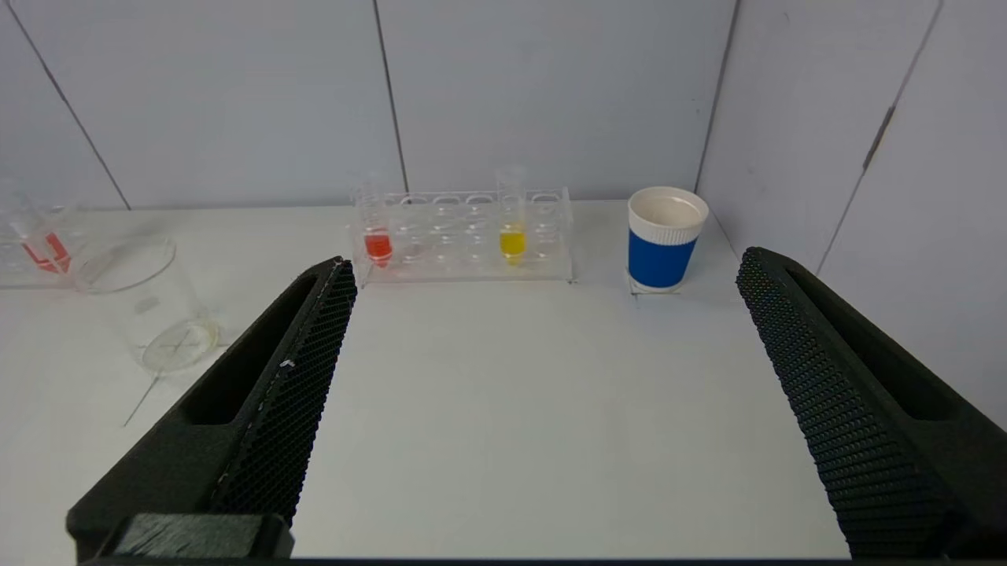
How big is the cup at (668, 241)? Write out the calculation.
True size ≈ 10.7 cm
Edge pixels: (668, 187), (668, 291)
Apparent size = 291 - 187 = 104 px
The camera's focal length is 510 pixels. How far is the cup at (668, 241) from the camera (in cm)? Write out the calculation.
Depth = focal length × true size / apparent size = 510 × 10.7 / 104 = 52.5 cm
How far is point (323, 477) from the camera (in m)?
0.393
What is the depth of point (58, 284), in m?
0.580
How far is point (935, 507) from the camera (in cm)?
6.6
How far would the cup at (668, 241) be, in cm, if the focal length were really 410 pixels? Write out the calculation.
Depth = focal length × true size / apparent size = 410 × 10.7 / 104 = 42.2 cm
